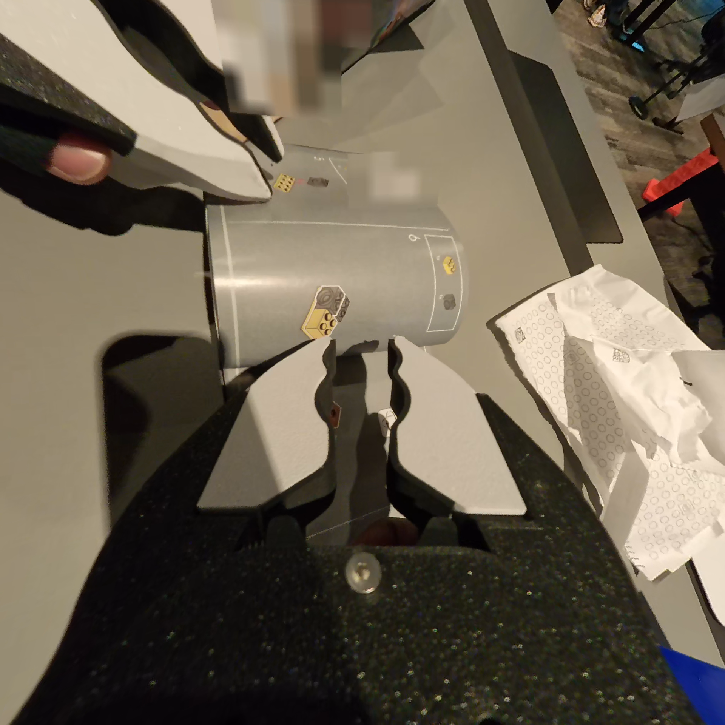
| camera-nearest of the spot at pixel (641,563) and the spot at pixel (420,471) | spot at pixel (420,471) |
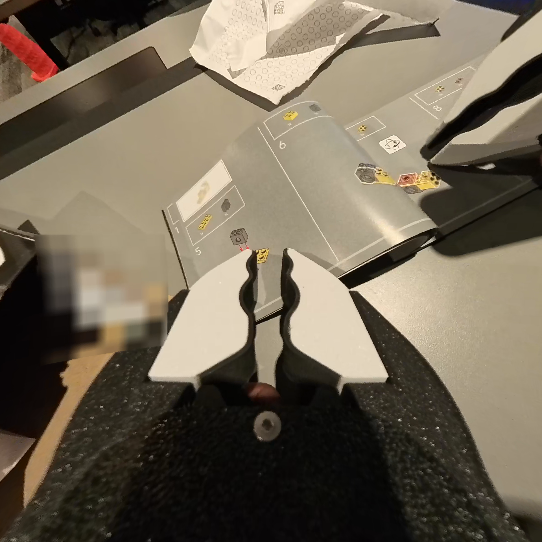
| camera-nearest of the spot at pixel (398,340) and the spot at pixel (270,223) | spot at pixel (398,340) |
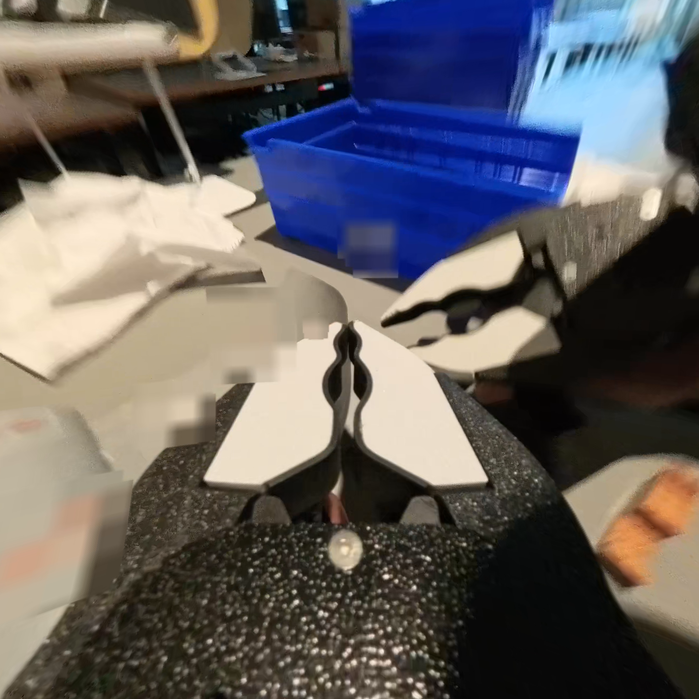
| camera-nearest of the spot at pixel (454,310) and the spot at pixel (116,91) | spot at pixel (454,310) |
